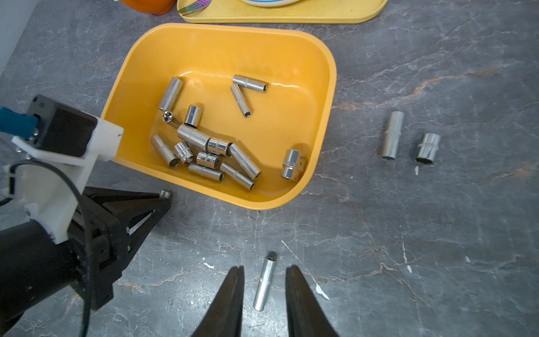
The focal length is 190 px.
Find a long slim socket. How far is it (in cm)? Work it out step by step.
Position in the image: (227, 169)
Edges: (220, 165), (253, 187)
Span in the image = √((253 - 220)² + (187 - 165)²) = 40 px
True span ≈ 4.7 cm
Depth = focal length × true span / span in the image = 190 × 4.7 / 40 = 22.3 cm
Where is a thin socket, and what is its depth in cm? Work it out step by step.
Position in the image: (238, 153)
Edges: (230, 145), (258, 177)
Span in the image = √((258 - 230)² + (177 - 145)²) = 43 px
True span ≈ 5.0 cm
Depth = focal length × true span / span in the image = 190 × 5.0 / 43 = 22.1 cm
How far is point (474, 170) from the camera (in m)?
0.183
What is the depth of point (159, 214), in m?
0.231
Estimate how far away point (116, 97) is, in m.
0.224
